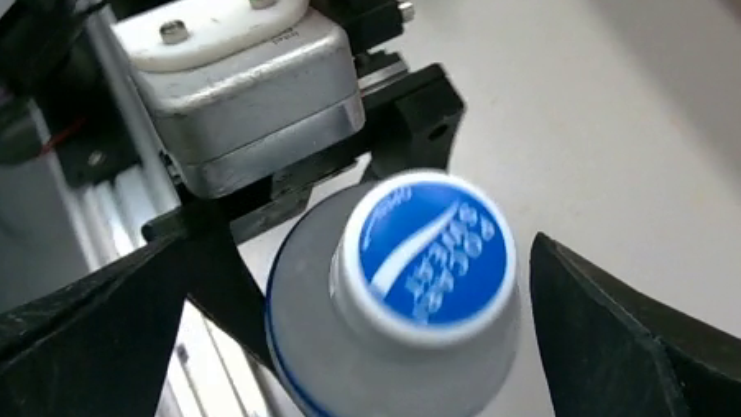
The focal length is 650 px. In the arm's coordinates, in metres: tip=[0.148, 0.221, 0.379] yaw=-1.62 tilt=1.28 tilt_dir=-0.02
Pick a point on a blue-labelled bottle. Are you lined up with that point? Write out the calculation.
Blue-labelled bottle: at (391, 293)
Spot straight below the gripper: (424, 387)
Offset right in the image ≈ 0.013 m (measured parallel to the ground, though from here the point appears left of the landing spot)
Offset up in the image ≈ -0.020 m (measured parallel to the ground, though from here the point appears above the landing spot)
Image right, in the arm's axes = (cos(yaw), sin(yaw)) = (cos(-1.62), sin(-1.62)) = (-0.049, -0.999)
Image up, in the arm's axes = (-sin(yaw), cos(yaw)) = (0.999, -0.049)
Move = offset right × image right + offset up × image up = 0.013 × (-0.049, -0.999) + (-0.020) × (0.999, -0.049) = (-0.021, -0.012) m
New position = tip + move = (0.148, 0.221) + (-0.021, -0.012) = (0.127, 0.209) m
Length of the move = √((-0.021)² + (-0.012)²) = 0.024 m
Lined up (within 0.02 m)? 0.024 ≥ 0.02, so no
